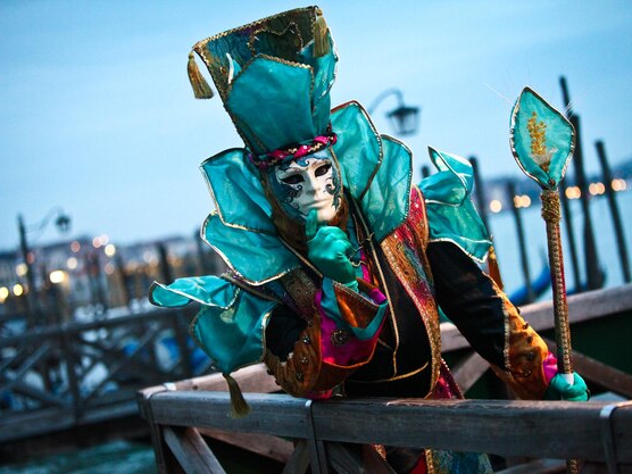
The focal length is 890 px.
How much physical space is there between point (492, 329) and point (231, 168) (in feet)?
2.65

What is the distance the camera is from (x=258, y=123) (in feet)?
7.25

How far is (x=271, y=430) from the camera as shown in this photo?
7.73 feet

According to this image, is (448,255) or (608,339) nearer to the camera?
(448,255)

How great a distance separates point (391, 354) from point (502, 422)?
1.80 ft

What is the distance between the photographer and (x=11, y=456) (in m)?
8.14

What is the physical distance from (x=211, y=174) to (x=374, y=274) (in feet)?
1.69

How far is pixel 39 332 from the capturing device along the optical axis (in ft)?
27.5

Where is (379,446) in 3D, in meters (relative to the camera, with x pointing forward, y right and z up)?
(2.32, 0.16, -0.55)

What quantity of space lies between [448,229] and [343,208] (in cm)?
33

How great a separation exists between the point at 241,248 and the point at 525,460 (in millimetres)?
1594

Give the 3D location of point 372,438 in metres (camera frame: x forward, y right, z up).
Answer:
(2.05, 0.13, -0.46)

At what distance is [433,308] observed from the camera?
2.31 m

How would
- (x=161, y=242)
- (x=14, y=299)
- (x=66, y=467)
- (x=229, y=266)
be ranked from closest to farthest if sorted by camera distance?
(x=229, y=266) < (x=66, y=467) < (x=161, y=242) < (x=14, y=299)

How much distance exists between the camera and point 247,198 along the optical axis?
2375mm

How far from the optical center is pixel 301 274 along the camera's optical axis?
7.48 feet

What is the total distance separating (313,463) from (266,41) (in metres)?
1.06

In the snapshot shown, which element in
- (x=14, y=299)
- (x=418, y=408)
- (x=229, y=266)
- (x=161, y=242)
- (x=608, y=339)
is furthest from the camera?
(x=14, y=299)

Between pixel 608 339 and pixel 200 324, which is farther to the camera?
pixel 608 339

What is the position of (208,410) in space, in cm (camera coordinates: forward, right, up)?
(263, -32, -51)

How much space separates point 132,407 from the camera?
853cm

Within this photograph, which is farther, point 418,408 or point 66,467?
point 66,467

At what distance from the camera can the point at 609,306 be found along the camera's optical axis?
3451 millimetres
